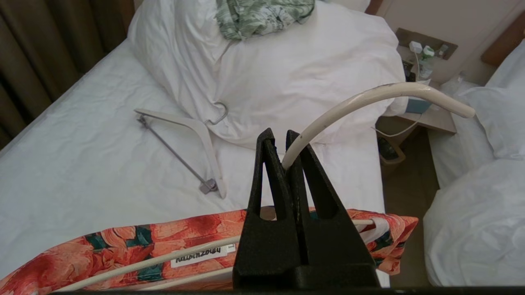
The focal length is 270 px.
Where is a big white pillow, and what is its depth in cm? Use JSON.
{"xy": [281, 75], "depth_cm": 81.6}
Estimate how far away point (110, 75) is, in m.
1.04
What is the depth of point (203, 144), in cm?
85.7
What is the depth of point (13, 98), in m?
1.36
